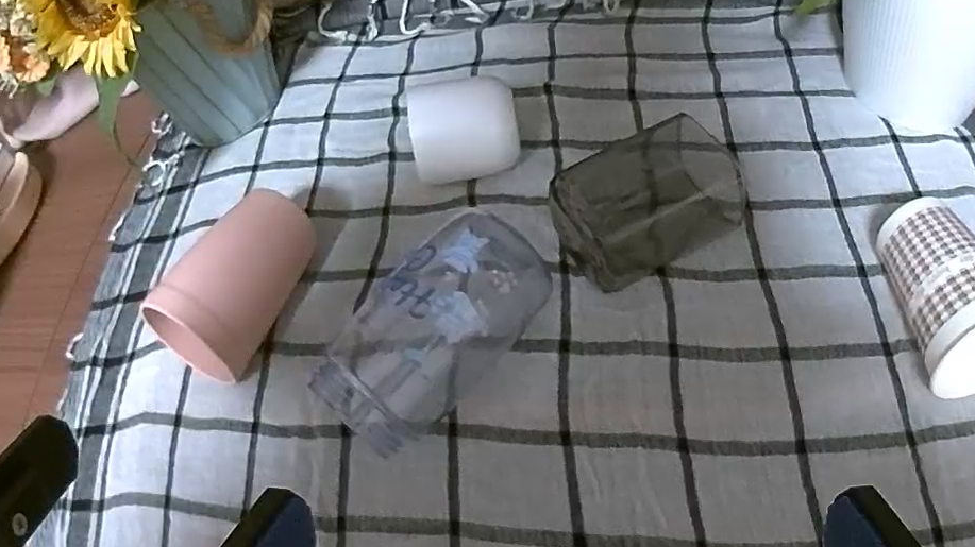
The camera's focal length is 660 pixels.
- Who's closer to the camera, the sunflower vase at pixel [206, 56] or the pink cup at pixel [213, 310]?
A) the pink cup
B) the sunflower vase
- A
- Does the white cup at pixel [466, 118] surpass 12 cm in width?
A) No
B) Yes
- A
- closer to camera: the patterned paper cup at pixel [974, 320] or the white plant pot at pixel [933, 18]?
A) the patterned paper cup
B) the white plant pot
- A
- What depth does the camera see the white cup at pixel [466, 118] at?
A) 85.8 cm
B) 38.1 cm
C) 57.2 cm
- B
